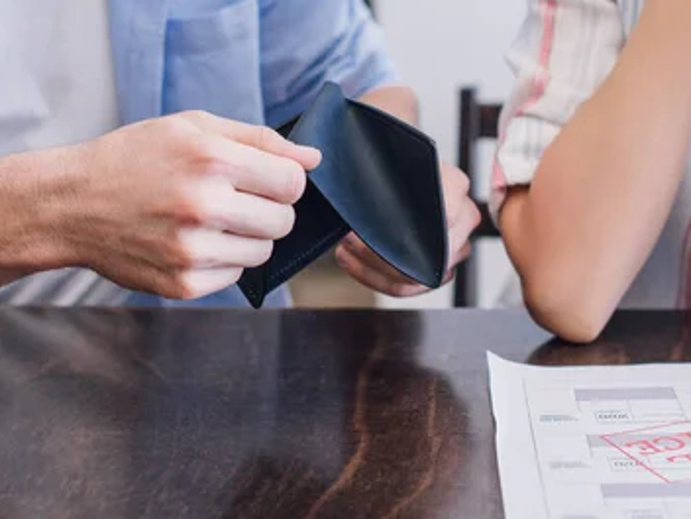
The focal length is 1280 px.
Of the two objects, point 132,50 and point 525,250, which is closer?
point 525,250

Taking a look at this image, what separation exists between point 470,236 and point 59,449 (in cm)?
55

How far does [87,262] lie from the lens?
0.99 m

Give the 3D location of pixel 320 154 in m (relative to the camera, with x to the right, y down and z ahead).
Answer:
(-0.02, -0.08, 0.93)

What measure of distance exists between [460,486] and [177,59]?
0.75 metres

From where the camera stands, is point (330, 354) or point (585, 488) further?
point (330, 354)

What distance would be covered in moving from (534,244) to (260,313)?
25 centimetres

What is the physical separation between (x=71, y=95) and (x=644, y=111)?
63cm

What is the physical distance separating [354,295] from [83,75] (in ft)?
4.74

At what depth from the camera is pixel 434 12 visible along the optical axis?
8.68 feet

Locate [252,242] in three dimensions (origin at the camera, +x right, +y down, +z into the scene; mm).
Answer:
(-67, -12, 926)

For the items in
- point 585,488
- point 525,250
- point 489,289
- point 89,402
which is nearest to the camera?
point 585,488

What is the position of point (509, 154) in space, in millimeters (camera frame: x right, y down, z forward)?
(155, -99, 1200)

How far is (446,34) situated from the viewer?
2654 mm

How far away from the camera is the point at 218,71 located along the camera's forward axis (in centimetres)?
143

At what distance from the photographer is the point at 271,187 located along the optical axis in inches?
35.3

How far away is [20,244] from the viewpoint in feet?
3.22

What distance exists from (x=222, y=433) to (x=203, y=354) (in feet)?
0.51

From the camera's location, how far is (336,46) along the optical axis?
1.47 meters

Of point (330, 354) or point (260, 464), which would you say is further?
point (330, 354)

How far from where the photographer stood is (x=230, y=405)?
0.95 m

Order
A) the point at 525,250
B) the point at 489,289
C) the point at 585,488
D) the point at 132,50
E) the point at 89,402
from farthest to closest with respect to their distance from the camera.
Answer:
1. the point at 489,289
2. the point at 132,50
3. the point at 525,250
4. the point at 89,402
5. the point at 585,488

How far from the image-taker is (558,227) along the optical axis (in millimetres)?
1129
